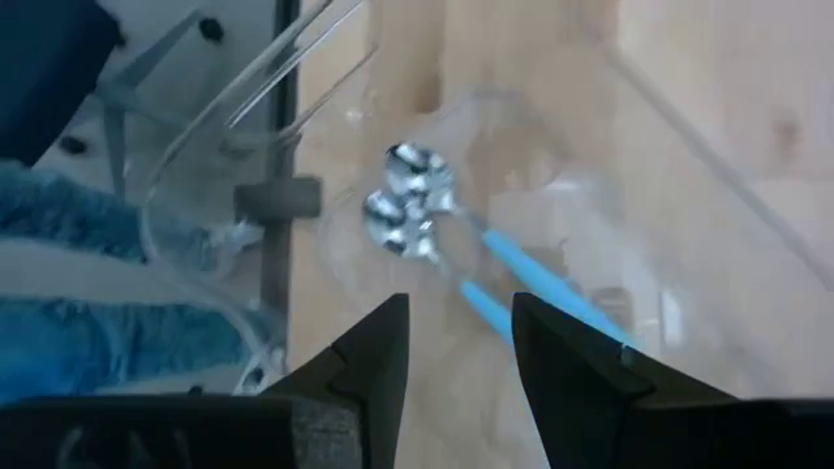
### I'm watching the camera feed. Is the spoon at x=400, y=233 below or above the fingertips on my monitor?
above

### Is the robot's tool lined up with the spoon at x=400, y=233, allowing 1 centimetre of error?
no

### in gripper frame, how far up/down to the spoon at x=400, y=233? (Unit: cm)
down by 2.5 centimetres

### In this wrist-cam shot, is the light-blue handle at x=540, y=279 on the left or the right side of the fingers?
right

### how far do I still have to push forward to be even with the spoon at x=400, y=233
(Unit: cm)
about 12.5 centimetres

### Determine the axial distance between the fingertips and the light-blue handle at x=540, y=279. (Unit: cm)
about 9.3 centimetres

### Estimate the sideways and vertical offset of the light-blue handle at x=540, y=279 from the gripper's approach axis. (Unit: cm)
right by 4.9 centimetres / down by 3.7 centimetres

